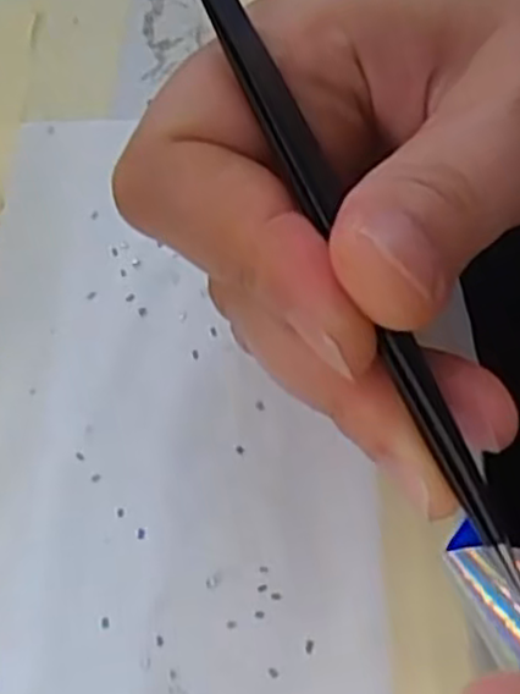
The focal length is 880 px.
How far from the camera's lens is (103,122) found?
22.7cm

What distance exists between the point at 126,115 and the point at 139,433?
0.289 feet

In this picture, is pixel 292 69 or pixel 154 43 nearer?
pixel 292 69

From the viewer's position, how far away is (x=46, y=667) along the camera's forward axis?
0.170 metres

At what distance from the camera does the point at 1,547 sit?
0.179 metres

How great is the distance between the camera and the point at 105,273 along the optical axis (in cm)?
20.7

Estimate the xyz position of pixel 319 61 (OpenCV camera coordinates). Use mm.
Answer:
(10, -47, 140)

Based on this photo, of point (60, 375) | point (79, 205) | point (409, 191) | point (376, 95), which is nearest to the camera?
point (409, 191)

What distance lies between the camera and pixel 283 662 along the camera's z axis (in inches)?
6.63

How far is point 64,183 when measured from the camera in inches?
8.67

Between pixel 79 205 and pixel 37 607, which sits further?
pixel 79 205

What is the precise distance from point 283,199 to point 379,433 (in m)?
0.037

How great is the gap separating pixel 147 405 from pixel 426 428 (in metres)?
0.079

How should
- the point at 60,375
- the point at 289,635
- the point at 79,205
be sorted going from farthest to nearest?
the point at 79,205 → the point at 60,375 → the point at 289,635

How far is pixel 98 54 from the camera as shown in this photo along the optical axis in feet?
0.784

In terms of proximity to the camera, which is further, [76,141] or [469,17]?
[76,141]

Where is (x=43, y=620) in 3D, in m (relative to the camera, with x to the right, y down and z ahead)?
(-0.040, 0.049, 0.173)

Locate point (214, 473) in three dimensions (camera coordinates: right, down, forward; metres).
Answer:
(-0.009, 0.025, 0.184)

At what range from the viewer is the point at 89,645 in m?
0.171

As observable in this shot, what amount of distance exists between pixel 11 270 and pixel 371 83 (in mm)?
101

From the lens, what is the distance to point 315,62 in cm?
14.0
